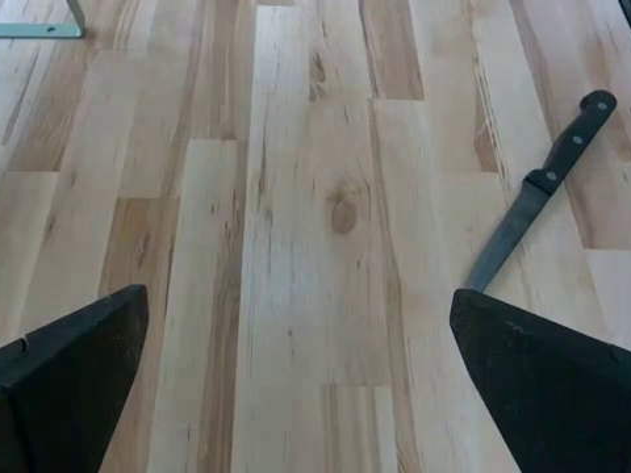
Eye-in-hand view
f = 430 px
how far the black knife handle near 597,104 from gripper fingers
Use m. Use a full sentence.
From the end effector fingertips to the black knife handle near 597,104 it is 0.332 m.
